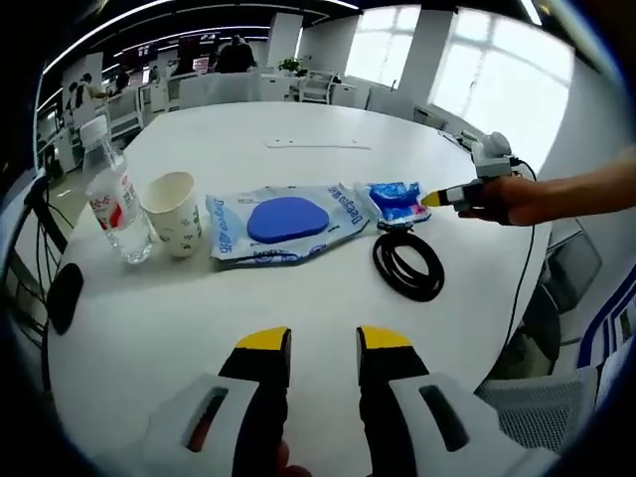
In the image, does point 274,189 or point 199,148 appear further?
point 199,148

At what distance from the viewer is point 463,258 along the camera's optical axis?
30.0 centimetres

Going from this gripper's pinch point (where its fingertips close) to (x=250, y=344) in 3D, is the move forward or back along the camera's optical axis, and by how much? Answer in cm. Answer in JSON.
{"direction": "back", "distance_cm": 3.9}

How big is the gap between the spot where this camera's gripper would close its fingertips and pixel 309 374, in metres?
0.075

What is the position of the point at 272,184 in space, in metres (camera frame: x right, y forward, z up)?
(-0.086, 0.336, 0.087)

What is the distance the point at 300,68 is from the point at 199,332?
3.839 meters

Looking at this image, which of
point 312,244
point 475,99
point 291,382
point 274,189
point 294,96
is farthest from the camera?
point 294,96

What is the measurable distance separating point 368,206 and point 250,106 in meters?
0.765

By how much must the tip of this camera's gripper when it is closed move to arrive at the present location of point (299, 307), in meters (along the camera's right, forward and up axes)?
(-0.022, 0.074, -0.020)

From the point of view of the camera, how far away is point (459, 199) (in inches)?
10.92

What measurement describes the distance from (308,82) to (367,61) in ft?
4.741

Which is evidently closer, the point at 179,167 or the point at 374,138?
the point at 179,167

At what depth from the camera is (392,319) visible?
0.676ft

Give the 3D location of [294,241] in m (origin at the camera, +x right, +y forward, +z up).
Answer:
(-0.035, 0.249, -0.006)

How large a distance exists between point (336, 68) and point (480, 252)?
500.0 centimetres

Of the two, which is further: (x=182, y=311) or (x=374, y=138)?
(x=374, y=138)

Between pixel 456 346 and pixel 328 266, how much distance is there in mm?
188

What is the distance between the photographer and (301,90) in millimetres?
2625

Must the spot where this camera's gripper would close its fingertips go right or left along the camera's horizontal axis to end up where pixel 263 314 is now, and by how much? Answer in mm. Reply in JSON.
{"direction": "left", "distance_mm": 55}

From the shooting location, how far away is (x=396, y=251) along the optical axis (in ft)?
0.852

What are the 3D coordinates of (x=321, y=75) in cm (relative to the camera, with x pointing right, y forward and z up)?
(-4.1, 254.1, 249.0)

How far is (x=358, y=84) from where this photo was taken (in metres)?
3.160

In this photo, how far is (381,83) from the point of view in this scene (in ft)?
9.285

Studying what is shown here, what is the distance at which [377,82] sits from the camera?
2.890 meters

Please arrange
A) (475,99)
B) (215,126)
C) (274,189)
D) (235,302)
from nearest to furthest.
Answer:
1. (235,302)
2. (274,189)
3. (215,126)
4. (475,99)

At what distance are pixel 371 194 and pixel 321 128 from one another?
400 mm

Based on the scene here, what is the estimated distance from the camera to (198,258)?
210 millimetres
